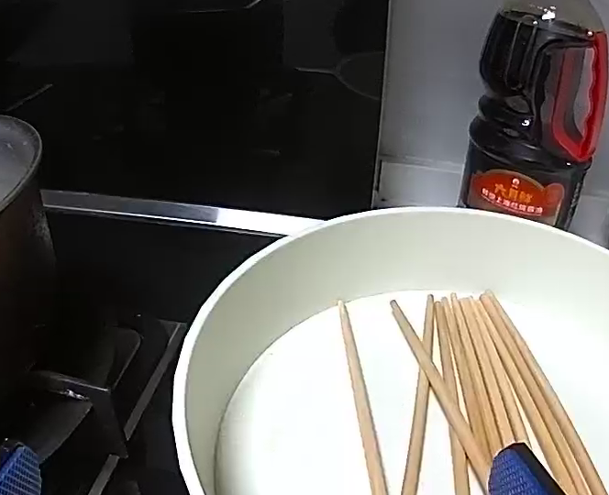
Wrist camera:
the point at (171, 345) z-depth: 13.6 in
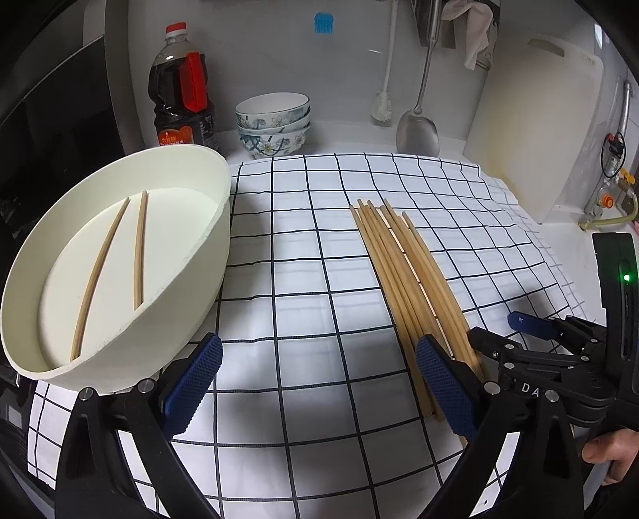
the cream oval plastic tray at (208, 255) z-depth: 5.5 in
